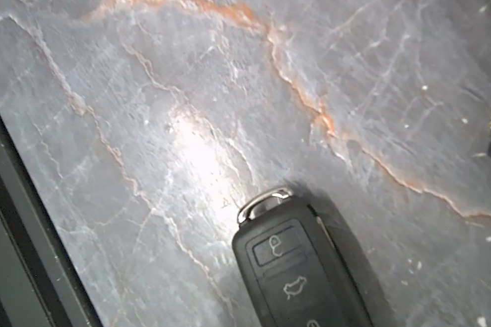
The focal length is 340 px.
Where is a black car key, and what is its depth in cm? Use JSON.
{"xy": [311, 312], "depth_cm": 10.6}
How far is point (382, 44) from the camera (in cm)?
11.6
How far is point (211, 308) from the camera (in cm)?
13.2
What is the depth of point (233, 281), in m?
0.13
